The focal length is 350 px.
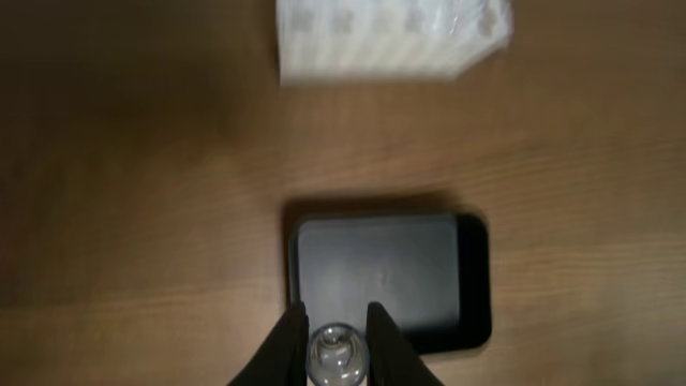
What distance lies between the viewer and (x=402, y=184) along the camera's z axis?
350 millimetres

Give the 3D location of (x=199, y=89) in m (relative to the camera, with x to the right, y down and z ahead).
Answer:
(-0.125, -0.096, 0.319)

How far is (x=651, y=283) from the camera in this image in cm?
40.1

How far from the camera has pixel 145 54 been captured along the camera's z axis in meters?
0.311

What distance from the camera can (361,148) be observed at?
34.4 cm

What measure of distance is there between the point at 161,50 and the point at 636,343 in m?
0.594

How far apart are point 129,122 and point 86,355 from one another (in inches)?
8.16

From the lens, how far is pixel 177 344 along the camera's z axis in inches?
12.29

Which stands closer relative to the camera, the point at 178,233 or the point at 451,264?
the point at 178,233

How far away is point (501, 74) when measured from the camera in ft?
1.223

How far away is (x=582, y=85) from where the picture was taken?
0.390 m

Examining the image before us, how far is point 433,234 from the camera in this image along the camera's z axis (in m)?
0.354

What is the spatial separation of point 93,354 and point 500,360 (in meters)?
0.394

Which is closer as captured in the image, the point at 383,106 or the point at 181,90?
the point at 181,90

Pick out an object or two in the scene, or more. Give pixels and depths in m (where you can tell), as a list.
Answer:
- clear test tube [334, 359]
- black tray [381, 280]: 0.343 m
- rack [391, 38]: 0.271 m

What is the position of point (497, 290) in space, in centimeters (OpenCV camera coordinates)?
(17.3, 10.2, 36.7)

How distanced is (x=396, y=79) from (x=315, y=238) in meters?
0.179
